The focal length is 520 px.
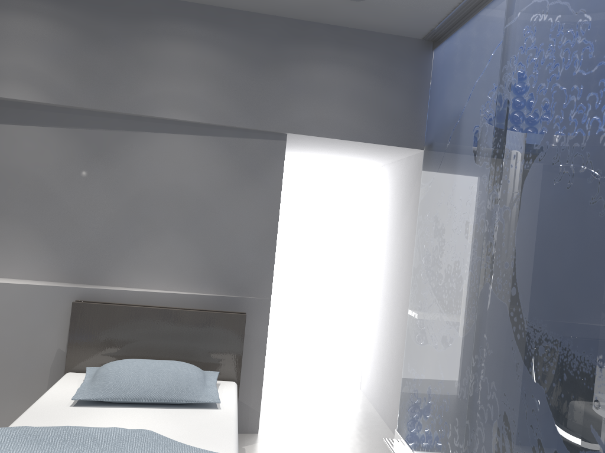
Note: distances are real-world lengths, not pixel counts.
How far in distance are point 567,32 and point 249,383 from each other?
8.75 feet

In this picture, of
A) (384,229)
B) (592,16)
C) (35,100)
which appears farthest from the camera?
(384,229)

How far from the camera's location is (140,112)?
3.29m

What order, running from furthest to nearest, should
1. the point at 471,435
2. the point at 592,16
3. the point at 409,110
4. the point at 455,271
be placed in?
1. the point at 409,110
2. the point at 455,271
3. the point at 471,435
4. the point at 592,16

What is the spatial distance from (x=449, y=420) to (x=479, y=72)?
1871mm

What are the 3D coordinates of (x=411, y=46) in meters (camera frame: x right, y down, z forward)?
(0.74, -1.22, 3.56)

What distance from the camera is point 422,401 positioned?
3.18 m

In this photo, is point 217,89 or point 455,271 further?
point 217,89

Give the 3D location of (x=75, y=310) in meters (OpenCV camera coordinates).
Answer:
(-1.34, 0.50, 3.10)

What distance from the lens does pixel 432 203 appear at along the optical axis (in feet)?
10.9

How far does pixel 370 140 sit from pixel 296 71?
2.19 ft

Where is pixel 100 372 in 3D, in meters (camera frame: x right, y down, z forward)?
(-1.05, 0.76, 2.72)

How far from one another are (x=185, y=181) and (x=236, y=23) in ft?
3.51

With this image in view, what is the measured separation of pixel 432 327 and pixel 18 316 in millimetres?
2462

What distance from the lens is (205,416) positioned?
2.58m

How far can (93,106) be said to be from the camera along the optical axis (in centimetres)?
324

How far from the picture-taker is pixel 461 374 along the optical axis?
106 inches

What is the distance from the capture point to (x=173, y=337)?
317 cm

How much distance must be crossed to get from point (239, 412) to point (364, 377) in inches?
58.6

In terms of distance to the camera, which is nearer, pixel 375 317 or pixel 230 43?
pixel 230 43

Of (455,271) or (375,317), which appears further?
(375,317)

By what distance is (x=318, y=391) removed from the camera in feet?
14.7

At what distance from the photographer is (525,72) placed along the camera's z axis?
7.58 feet
